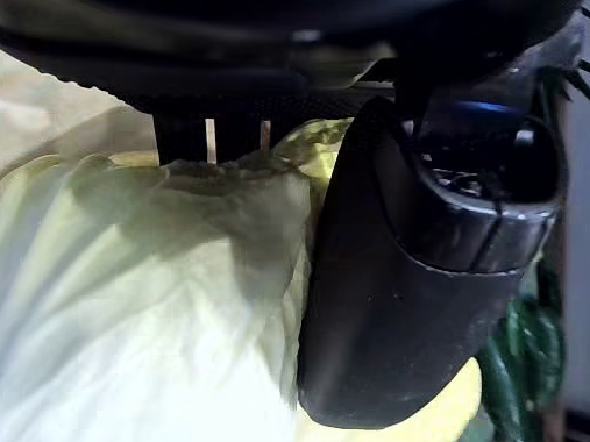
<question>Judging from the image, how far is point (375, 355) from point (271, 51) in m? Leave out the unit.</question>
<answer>0.052</answer>
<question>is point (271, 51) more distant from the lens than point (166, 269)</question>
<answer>no</answer>
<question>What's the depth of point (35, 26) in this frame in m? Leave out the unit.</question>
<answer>0.043</answer>
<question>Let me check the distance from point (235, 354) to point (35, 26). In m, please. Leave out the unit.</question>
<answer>0.061</answer>
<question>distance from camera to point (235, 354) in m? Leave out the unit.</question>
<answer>0.068</answer>
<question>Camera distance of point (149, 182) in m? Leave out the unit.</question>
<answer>0.077</answer>
